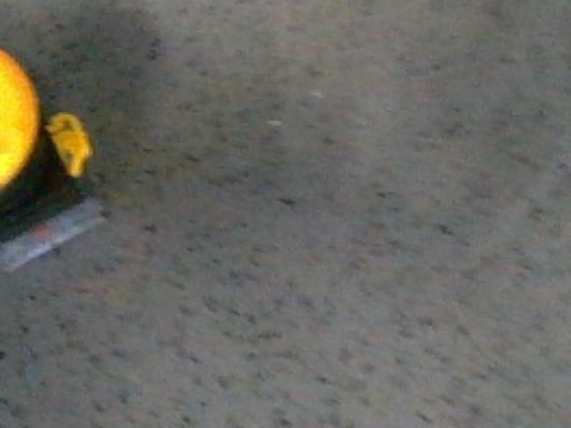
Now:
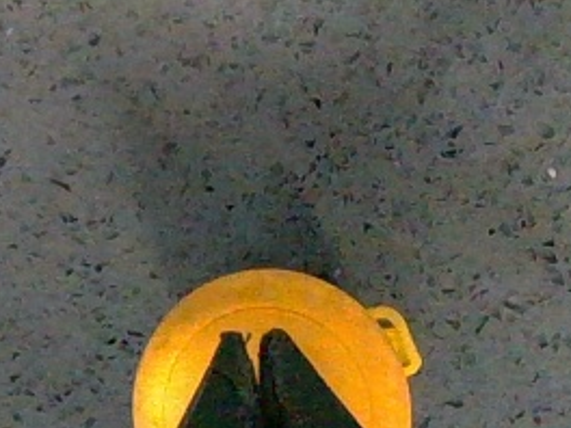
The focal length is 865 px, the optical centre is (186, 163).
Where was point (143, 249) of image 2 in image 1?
out of view
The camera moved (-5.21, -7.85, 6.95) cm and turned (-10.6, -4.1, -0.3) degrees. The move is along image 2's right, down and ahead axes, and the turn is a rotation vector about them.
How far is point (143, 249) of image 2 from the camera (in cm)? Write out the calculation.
In image 1: out of view, so can't triangulate
Estimated depth ≈ 19.0 cm
